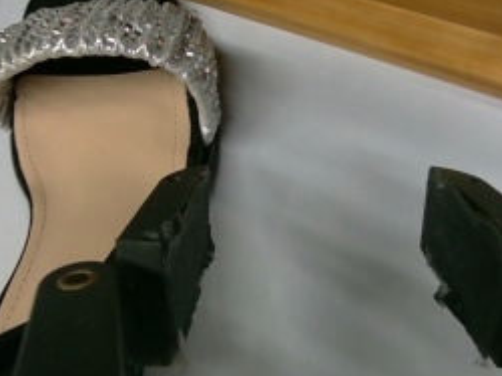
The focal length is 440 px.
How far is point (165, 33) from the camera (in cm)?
14.1
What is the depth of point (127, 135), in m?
0.163
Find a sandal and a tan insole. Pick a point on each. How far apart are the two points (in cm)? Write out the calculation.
Sandal: pixel (93, 77), depth: about 18.0 cm
Tan insole: pixel (99, 125), depth: about 16.8 cm
Offset across the image: about 2.2 cm
Depth offset = 18.0 - 16.8 = 1.2 cm
Straight-line distance = sqrt(offset across the image^2 + depth offset^2) = sqrt(2.2^2 + 1.2^2) = 2.5 cm
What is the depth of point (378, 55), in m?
0.175
